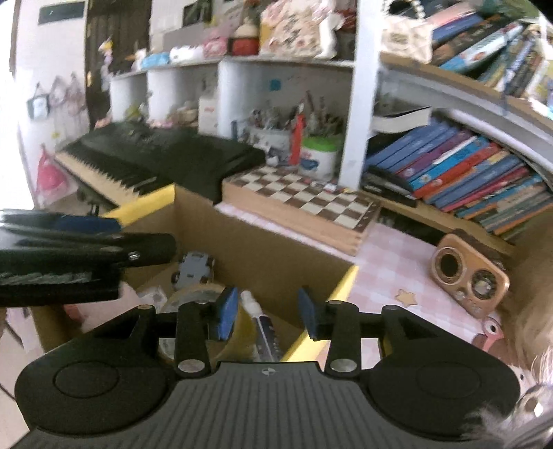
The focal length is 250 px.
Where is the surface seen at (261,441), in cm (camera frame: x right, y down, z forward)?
(-0.1, 3.8, 3.4)

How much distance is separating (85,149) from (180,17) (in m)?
0.738

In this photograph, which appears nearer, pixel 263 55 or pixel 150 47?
pixel 263 55

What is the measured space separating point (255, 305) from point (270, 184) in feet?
0.895

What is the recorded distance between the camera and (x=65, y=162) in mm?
715

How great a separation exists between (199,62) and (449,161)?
2.368 ft

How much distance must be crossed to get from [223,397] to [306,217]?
380mm

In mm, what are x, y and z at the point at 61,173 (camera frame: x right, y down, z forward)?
(-1778, -489, 1676)

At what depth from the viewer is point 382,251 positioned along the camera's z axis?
0.409 meters

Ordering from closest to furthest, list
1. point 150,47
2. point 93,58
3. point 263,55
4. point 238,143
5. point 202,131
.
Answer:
point 263,55 → point 238,143 → point 202,131 → point 150,47 → point 93,58

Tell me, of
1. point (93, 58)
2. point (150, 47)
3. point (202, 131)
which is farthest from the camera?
point (93, 58)

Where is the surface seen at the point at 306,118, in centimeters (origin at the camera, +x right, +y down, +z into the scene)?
(11.5, -32.2, 69.7)

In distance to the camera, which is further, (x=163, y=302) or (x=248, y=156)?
(x=248, y=156)

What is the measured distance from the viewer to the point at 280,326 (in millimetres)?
278

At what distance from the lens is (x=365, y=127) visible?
432mm

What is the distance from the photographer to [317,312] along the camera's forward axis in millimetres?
90

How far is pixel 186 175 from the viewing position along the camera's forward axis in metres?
0.540

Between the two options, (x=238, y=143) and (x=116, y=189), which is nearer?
(x=116, y=189)

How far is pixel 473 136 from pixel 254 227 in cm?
48.1

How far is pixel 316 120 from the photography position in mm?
661

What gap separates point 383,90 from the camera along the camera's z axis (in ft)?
1.923

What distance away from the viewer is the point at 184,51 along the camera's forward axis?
2.203 feet

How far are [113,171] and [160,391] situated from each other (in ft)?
2.323
